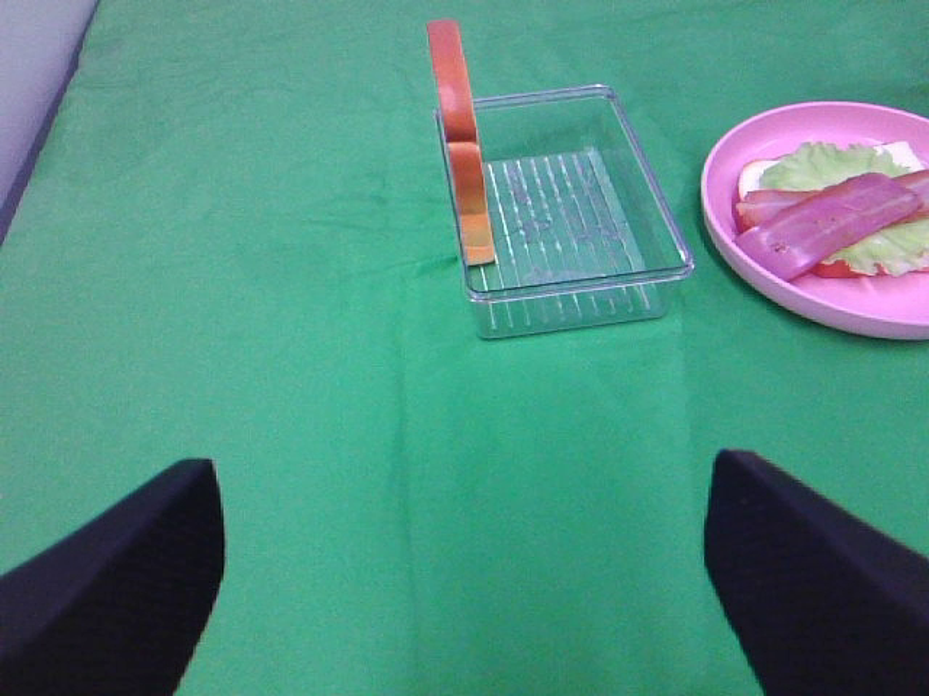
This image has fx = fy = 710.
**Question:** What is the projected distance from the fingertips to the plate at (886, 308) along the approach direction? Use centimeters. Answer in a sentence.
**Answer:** That'd be 31 cm.

